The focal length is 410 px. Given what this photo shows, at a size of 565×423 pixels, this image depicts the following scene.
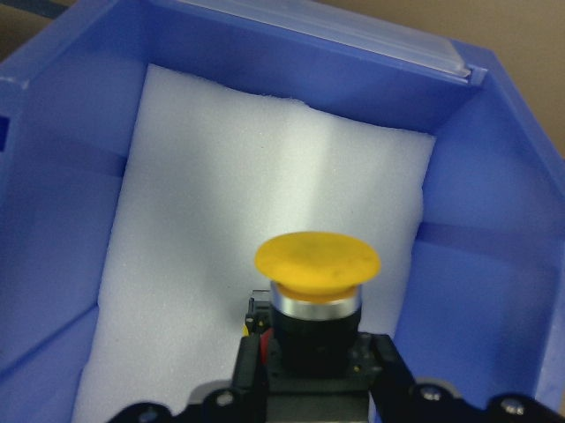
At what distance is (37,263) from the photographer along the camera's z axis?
0.15m

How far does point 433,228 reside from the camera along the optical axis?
0.23 metres

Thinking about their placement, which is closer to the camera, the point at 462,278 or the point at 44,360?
the point at 44,360

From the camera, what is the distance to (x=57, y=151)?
0.15m

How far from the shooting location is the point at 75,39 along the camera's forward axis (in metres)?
0.14

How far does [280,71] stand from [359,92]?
0.147ft

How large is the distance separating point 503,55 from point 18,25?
0.31 m

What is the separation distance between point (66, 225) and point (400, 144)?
18.0 cm

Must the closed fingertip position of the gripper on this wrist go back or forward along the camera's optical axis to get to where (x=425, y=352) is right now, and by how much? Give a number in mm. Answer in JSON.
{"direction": "forward", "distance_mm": 54}

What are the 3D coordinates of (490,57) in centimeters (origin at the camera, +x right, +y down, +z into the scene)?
(11.0, -8.2, 21.8)

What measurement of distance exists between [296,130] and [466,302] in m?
0.13

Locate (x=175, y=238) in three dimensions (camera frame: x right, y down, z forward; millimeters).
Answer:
(-61, 15, 229)

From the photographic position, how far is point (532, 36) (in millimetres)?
280

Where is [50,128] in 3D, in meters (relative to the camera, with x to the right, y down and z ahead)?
(-0.078, -0.028, 0.138)

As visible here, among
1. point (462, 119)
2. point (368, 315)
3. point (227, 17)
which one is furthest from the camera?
point (368, 315)

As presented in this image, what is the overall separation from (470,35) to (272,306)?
0.24m

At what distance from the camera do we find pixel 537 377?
5.63 inches

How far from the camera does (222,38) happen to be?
0.20 meters

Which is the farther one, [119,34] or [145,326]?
[145,326]

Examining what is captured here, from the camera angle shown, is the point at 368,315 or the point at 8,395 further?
the point at 368,315

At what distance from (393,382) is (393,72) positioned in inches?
5.88

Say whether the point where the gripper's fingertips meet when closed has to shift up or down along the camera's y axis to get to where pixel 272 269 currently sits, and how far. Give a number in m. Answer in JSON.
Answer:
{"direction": "up", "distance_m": 0.038}

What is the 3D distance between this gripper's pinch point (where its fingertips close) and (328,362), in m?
0.03

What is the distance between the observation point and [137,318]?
8.98 inches

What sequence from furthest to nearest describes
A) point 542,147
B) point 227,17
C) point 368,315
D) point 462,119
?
point 368,315
point 462,119
point 227,17
point 542,147

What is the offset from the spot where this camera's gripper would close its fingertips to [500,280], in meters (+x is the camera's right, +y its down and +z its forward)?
(0.079, -0.029, 0.011)

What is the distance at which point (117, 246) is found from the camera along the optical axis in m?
0.23
